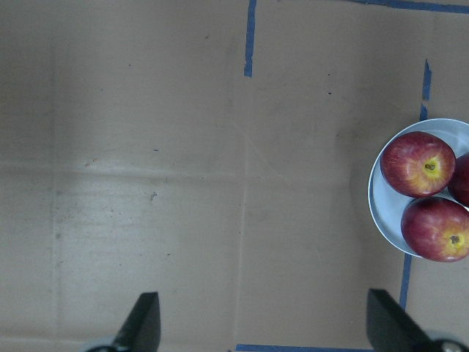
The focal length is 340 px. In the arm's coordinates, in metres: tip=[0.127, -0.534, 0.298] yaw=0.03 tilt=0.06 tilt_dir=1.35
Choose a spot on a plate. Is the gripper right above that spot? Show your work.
Plate: pixel (388, 204)
Where the gripper would land: (243, 210)
Gap right in the image ≈ 0.198 m
Gap up in the image ≈ 0.004 m
Image right, in the arm's axes = (cos(yaw), sin(yaw)) = (cos(0.03), sin(0.03)) = (1.000, 0.030)
Image up, in the arm's axes = (-sin(yaw), cos(yaw)) = (-0.030, 1.000)
Move = gap right · image right + gap up · image up = 0.198 · (1.000, 0.030) + 0.004 · (-0.030, 1.000) = (0.198, 0.010) m
Target = tip + move = (0.127, -0.534) + (0.198, 0.010) = (0.325, -0.524) m
Length of the move = √(0.198² + 0.010²) = 0.198 m
Lined up (within 0.02 m)? 0.198 ≥ 0.02, so no
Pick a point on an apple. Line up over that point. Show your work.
Apple: pixel (418, 161)
Where the gripper would land: (243, 210)
Gap right in the image ≈ 0.200 m
Gap up in the image ≈ 0.063 m
Image right, in the arm's axes = (cos(yaw), sin(yaw)) = (cos(0.03), sin(0.03)) = (1.000, 0.030)
Image up, in the arm's axes = (-sin(yaw), cos(yaw)) = (-0.030, 1.000)
Move = gap right · image right + gap up · image up = 0.200 · (1.000, 0.030) + 0.063 · (-0.030, 1.000) = (0.198, 0.069) m
Target = tip + move = (0.127, -0.534) + (0.198, 0.069) = (0.325, -0.465) m
Length of the move = √(0.198² + 0.069²) = 0.210 m
Lined up before moving (within 0.02 m)? 0.210 ≥ 0.02, so no
